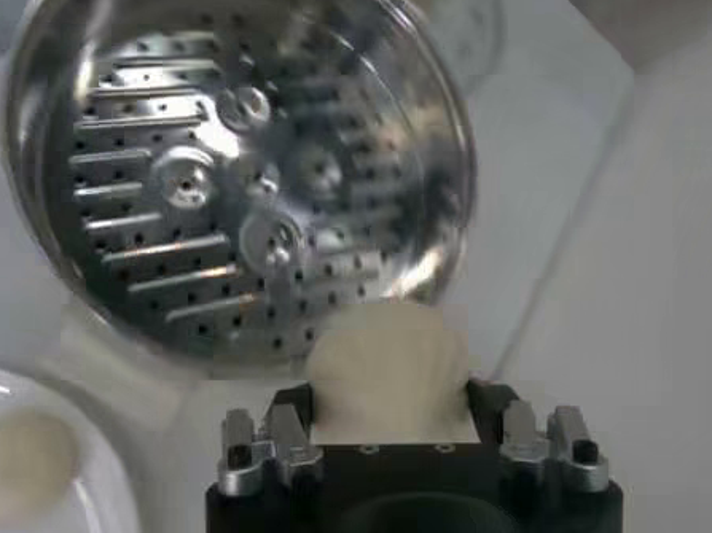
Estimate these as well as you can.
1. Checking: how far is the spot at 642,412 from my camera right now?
About 16 inches.
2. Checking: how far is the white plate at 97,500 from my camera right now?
About 17 inches.
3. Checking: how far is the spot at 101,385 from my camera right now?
About 12 inches.
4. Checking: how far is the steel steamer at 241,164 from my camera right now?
About 16 inches.
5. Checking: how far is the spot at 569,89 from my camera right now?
About 29 inches.
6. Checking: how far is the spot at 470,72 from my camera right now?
About 26 inches.
